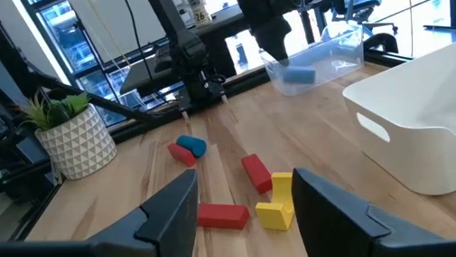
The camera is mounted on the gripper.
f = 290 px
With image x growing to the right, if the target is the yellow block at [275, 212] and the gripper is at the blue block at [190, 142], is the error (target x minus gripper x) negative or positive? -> positive
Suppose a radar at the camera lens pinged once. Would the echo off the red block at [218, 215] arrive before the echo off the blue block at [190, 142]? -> yes
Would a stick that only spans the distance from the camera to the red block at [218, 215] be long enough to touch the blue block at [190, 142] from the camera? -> no
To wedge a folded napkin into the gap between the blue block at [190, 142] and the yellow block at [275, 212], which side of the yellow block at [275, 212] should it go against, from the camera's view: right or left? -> left
